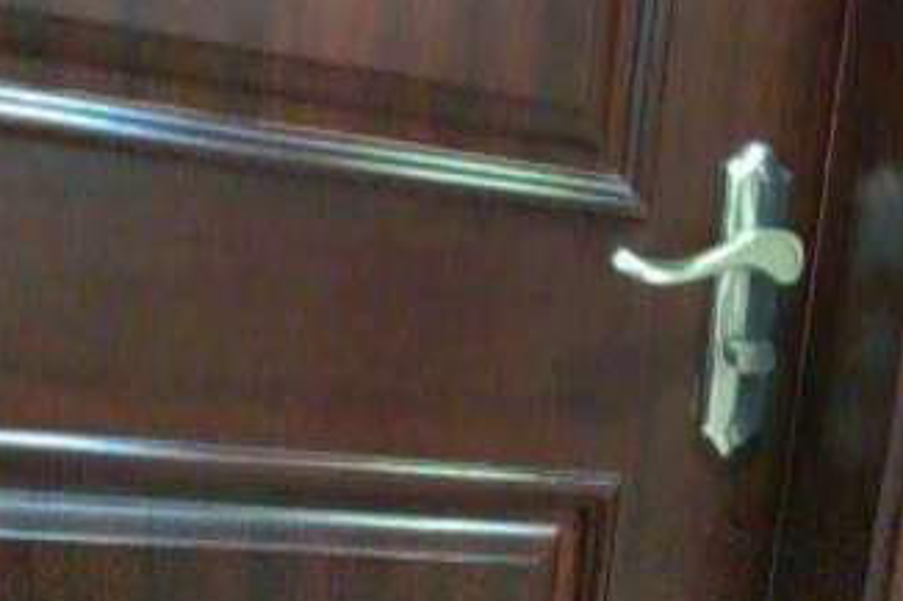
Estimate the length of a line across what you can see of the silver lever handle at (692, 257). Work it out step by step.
Real size ≈ 11.4 cm
Endpoints: (613, 259), (801, 255)
Size in pixels = √((801 - 613)² + (259 - 255)²) = 188 px
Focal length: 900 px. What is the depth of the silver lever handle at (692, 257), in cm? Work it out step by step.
Distance = focal length × real size / size in pixels = 900 × 11.4 / 188 = 54.6 cm
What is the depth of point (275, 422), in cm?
52.7
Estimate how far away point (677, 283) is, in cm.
52.6
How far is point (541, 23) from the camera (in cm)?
52.6
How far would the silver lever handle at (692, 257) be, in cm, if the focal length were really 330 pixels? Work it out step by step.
Distance = focal length × real size / size in pixels = 330 × 11.4 / 188 = 20.0 cm
